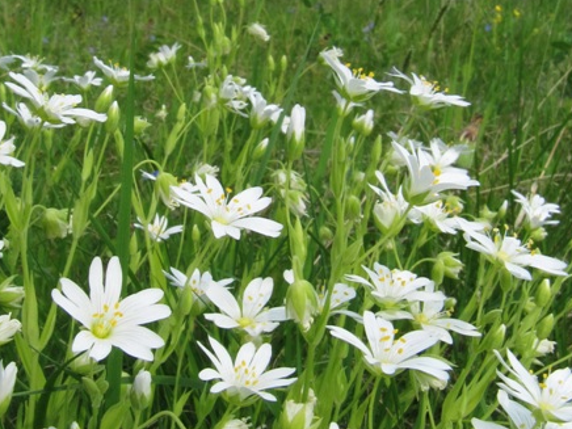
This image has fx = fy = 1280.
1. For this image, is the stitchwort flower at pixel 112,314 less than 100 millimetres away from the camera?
No.
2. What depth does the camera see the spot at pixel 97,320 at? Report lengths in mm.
241 millimetres from the camera.
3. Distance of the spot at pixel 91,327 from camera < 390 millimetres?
Yes.
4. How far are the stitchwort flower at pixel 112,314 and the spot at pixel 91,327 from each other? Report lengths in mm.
5 millimetres
